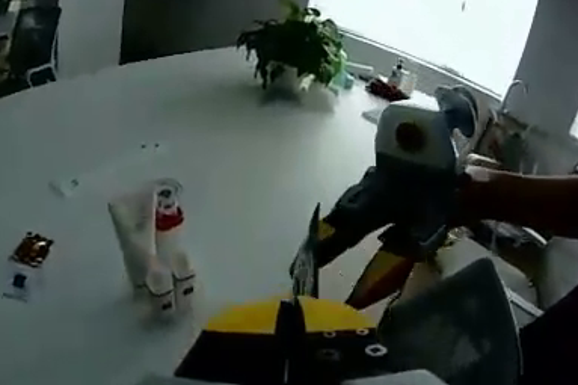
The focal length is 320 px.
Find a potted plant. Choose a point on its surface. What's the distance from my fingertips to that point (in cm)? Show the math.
Where the fingertips would meet: at (268, 277), depth ≈ 12.4 cm
Potted plant: at (296, 49), depth ≈ 105.3 cm
Ahead = object depth - fingertip depth = 105.3 - 12.4 = 92.9 cm
Right of the fingertips ≈ 7.9 cm
Down from the fingertips ≈ -41.2 cm
Distance = √(ahead² + right² + down²) = √(92.9² + 7.9² + (-41.2)²) = 101.9 cm
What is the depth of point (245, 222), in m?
0.569
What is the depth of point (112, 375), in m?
0.277
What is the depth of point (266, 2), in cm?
260.7
